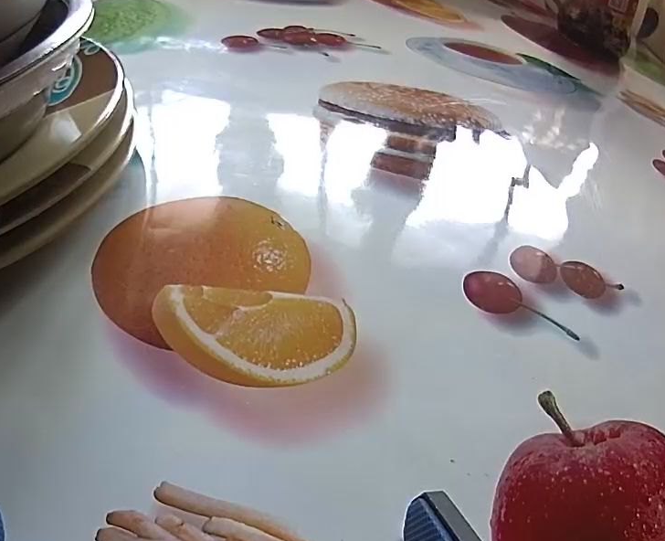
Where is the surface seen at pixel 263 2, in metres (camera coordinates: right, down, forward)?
(-0.036, -0.178, 0.341)

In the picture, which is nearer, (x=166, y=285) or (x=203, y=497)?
(x=203, y=497)

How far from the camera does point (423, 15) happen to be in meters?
0.368

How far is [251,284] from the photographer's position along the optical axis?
0.524ft

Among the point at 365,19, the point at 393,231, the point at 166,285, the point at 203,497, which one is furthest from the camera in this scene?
the point at 365,19

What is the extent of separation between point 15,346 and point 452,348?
0.395 feet

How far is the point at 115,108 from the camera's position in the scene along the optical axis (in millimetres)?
160

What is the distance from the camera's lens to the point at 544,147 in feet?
0.833

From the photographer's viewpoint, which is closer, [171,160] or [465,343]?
[465,343]

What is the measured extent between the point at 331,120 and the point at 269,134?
0.030 metres

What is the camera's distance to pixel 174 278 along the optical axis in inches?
6.17

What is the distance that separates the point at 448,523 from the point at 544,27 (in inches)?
17.37

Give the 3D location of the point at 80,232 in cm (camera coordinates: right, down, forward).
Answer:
(-7.8, -1.3, 16.4)

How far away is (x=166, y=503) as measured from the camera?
11.0 centimetres

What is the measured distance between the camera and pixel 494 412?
14.3 centimetres

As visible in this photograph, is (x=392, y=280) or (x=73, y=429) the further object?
(x=392, y=280)

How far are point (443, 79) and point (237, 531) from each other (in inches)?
9.87

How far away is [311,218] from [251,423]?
78 millimetres

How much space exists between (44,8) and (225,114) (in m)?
0.089

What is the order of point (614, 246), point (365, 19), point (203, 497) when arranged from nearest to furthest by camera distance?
1. point (203, 497)
2. point (614, 246)
3. point (365, 19)

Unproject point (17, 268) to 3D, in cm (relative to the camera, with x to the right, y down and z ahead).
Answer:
(-9.3, -0.3, 15.0)

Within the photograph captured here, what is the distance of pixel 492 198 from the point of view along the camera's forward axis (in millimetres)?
212

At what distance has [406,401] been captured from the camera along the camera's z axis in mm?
141
